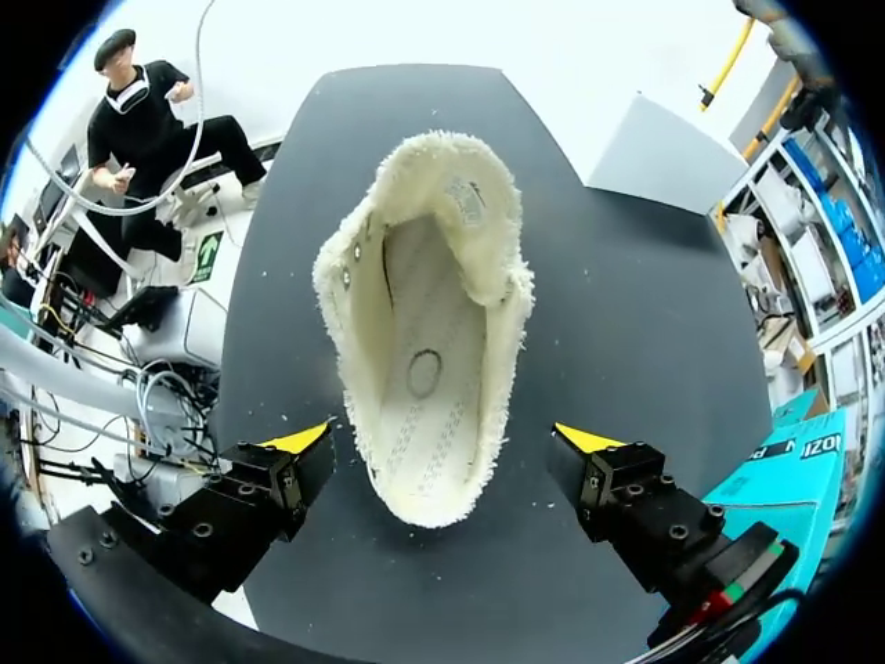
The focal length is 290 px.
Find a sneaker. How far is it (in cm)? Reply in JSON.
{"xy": [430, 318], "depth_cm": 20.3}
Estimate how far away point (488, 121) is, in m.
0.319
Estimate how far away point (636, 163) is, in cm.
24.5
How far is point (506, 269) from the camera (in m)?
0.117
